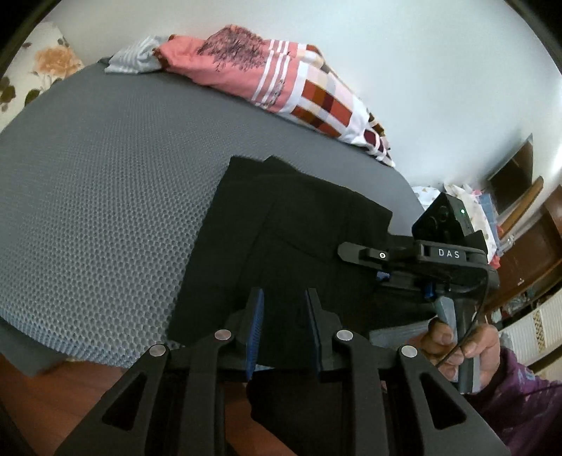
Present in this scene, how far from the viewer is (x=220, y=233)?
199 millimetres

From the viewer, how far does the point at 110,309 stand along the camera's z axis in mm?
124

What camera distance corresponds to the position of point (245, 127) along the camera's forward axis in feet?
1.181

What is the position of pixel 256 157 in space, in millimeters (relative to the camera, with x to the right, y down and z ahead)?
(-39, -126, 323)

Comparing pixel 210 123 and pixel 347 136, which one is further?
pixel 347 136

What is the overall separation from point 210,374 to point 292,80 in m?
0.532

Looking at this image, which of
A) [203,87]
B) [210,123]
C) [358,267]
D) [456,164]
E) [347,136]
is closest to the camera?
[358,267]

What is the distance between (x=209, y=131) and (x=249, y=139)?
0.239 feet

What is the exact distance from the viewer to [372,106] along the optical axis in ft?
2.104

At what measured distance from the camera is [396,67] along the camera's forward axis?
496mm

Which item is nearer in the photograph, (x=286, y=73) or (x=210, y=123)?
(x=210, y=123)

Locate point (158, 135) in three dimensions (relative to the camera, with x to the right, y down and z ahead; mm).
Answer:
(-173, -143, 246)

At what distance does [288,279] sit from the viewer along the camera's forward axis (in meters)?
0.193

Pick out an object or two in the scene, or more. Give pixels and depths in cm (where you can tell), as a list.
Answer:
- floral pillow [45, 62]
- white wall [422, 70]
- pants [281, 218]: 20.7 cm
- purple sleeve [519, 397]
- bed [105, 210]: 16.0 cm
- pink patterned quilt [281, 81]: 39.6 cm

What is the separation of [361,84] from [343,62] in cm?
10.7

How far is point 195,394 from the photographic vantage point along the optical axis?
1.84 inches

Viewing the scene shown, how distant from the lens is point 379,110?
25.69 inches

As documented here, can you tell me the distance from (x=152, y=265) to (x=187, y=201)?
0.083 m
